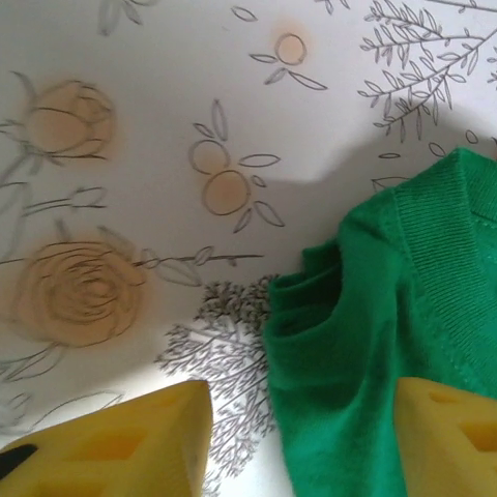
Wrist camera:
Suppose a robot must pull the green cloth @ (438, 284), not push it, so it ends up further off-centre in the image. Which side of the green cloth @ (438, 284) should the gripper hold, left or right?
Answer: right
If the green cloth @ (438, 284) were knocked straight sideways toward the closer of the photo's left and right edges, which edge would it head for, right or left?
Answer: right
